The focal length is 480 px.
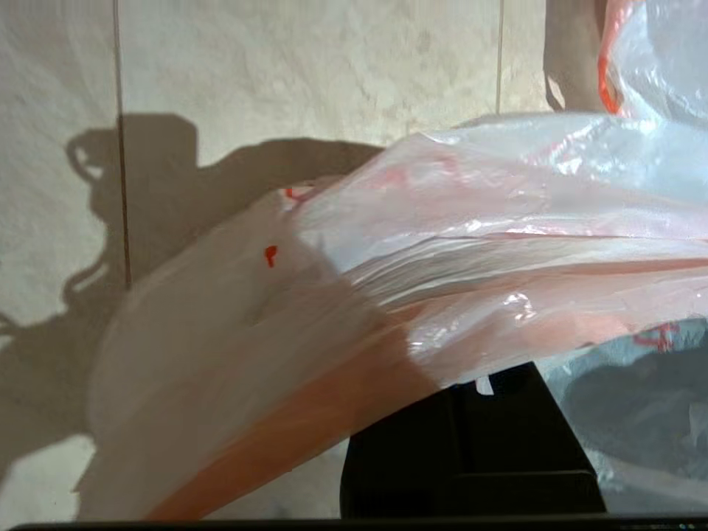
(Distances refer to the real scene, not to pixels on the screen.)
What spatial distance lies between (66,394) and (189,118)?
23.1cm

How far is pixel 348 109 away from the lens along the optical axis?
39.6 centimetres

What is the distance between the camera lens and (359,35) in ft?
1.283

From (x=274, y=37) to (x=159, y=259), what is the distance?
193mm

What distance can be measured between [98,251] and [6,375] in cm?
11.3

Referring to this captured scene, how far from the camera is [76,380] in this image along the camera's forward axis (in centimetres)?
37.9

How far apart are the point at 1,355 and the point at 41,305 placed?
0.046 metres

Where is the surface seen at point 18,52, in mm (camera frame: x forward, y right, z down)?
(342, -227, -144)

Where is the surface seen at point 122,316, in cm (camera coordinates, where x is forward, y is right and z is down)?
(37.1, -17.4, 3.9)

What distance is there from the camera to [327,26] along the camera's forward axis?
0.385 meters

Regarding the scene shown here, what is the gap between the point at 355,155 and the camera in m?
0.402

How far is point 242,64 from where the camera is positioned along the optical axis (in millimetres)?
374

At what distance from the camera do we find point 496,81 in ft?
1.386

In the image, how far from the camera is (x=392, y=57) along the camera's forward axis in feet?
1.310

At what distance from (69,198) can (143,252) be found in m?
0.062

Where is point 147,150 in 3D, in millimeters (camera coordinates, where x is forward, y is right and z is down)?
(367, -152, -85)

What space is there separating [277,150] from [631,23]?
296 mm

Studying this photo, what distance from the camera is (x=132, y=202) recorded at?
370mm
